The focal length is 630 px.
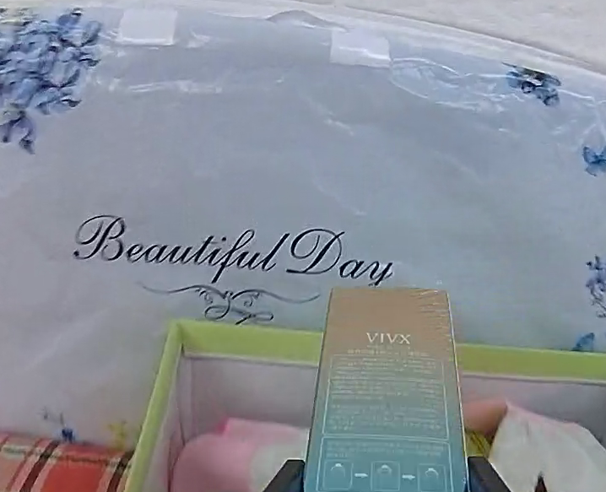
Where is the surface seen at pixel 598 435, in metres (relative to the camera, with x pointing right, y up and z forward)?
(0.190, -0.120, 0.360)

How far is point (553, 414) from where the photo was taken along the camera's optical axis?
352mm

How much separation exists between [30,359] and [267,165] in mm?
185

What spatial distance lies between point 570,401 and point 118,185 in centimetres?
29.0

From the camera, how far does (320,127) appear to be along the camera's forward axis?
1.019 ft

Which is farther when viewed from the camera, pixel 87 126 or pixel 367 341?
pixel 87 126

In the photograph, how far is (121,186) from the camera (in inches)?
12.53

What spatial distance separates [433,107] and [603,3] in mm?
124

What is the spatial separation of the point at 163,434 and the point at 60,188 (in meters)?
0.141

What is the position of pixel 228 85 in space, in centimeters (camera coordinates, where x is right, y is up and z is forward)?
(-3.8, 7.9, 30.4)

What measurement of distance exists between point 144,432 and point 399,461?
14.5cm

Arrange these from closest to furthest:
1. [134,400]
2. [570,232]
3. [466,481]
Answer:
[466,481] < [570,232] < [134,400]

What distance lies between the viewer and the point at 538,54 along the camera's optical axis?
1.051 ft

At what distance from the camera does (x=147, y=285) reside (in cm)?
33.7

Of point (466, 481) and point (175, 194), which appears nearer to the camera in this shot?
point (466, 481)

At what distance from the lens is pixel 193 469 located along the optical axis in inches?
11.63

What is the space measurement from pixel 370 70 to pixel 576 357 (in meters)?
0.202

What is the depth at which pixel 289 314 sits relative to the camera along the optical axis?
0.343 m

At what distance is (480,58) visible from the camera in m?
0.306

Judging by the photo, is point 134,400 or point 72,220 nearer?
point 72,220

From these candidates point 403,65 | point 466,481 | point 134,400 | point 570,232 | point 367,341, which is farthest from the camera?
point 134,400

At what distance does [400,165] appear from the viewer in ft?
1.038

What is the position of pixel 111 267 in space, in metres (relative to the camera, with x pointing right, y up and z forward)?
(-0.105, -0.010, 0.333)
